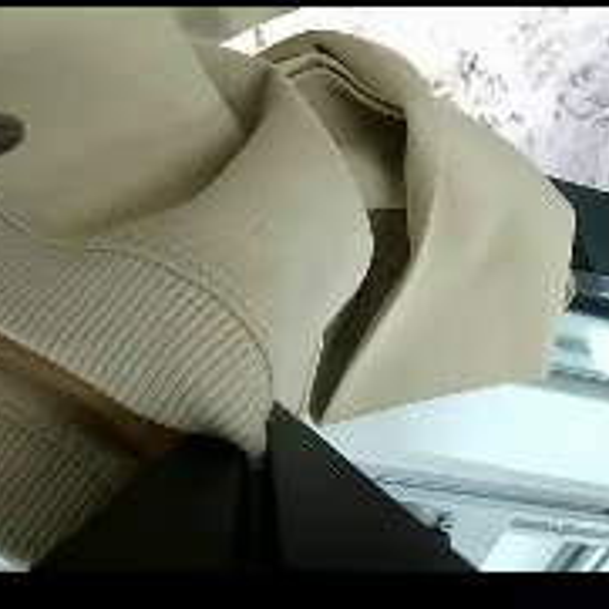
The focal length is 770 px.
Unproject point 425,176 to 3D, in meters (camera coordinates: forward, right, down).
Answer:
(0.292, 0.045, -0.047)

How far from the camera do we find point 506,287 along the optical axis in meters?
0.360

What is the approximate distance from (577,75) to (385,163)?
92 mm

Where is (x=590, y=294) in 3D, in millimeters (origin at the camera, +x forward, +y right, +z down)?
(406, 146, -5)

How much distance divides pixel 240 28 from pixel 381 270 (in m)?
0.124

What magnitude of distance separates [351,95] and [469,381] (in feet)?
0.525

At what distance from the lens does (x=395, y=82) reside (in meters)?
0.286

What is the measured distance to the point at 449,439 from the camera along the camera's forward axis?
441 mm

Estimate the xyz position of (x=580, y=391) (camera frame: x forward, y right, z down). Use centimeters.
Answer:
(43.8, 15.2, 4.9)

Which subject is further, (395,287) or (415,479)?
(415,479)

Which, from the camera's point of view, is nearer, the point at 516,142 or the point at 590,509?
the point at 516,142

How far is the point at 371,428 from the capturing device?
0.429m

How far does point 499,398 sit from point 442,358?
7.0 centimetres

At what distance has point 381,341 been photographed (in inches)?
14.15

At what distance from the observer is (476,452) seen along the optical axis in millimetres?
449

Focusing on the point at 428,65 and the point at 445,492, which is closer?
the point at 428,65

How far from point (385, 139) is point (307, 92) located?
0.037 metres

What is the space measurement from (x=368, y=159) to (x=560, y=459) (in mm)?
239

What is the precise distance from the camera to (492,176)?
318 millimetres

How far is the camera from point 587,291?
405mm

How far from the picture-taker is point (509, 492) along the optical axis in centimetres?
46.8
